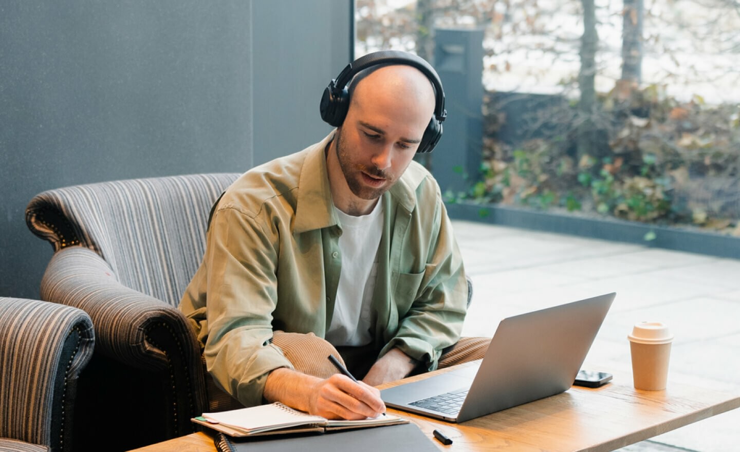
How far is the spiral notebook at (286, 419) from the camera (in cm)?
280.8
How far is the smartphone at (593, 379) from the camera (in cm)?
318.5
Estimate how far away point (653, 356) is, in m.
3.137
